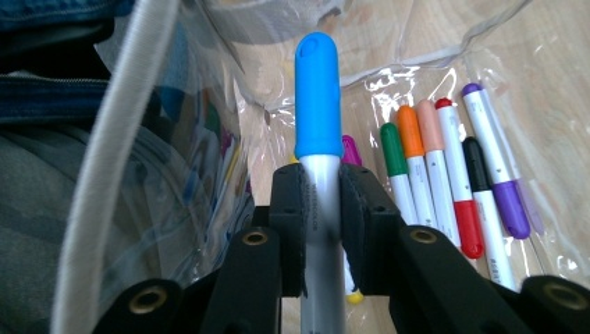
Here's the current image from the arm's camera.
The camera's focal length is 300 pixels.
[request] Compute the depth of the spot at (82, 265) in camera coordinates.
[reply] ~8.3 cm
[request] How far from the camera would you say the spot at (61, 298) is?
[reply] ~8.0 cm
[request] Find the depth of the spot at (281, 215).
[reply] ~7.2 cm
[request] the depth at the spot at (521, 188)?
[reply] ~25.5 cm
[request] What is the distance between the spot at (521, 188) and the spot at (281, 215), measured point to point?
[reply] ~26.8 cm
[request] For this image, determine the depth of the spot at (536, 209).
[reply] ~25.2 cm
